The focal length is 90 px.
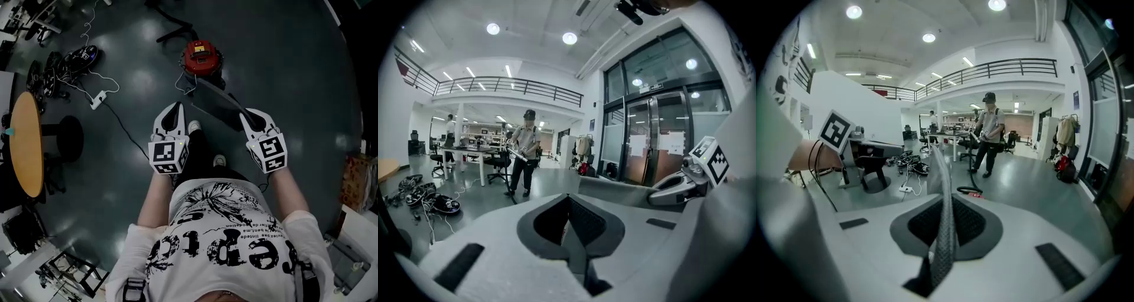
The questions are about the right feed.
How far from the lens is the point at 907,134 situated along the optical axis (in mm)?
6516

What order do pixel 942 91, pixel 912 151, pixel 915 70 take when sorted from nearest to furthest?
pixel 912 151 < pixel 942 91 < pixel 915 70

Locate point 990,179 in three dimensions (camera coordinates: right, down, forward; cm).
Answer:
(82.1, 59.1, 163.3)

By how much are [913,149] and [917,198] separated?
317.1 centimetres

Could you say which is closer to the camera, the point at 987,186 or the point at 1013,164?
the point at 987,186

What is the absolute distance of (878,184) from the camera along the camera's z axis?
141.0 centimetres

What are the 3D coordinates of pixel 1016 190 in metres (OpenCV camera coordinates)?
(1.180, 0.702, 1.249)

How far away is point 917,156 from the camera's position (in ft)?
8.706

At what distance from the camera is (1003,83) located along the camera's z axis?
97.21 inches

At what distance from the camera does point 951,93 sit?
3.933 m

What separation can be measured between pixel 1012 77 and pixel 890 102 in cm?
517.1

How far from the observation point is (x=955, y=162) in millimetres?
2464

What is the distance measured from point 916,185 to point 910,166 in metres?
0.608

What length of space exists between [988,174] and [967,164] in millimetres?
677

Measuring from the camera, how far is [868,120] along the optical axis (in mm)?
2577

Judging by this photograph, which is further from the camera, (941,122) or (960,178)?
(941,122)

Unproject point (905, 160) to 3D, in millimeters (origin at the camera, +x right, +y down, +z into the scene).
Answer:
(-1204, 281, 2317)

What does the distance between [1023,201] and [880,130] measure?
4.815 m

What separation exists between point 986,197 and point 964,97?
4402 mm

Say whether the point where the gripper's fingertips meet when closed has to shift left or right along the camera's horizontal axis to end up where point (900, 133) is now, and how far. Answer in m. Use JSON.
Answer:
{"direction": "left", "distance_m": 2.503}

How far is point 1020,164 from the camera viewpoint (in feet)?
7.213

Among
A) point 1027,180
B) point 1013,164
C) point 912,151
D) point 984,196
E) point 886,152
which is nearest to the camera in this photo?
point 886,152

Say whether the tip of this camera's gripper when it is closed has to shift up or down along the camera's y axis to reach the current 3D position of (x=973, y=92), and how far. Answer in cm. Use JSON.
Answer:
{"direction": "up", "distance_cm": 248.9}

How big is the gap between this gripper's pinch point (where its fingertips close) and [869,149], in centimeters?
17.3

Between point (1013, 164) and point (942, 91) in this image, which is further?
point (942, 91)

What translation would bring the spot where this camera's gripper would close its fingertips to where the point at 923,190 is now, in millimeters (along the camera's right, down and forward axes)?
(-412, 624, 1281)

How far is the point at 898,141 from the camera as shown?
4.114m
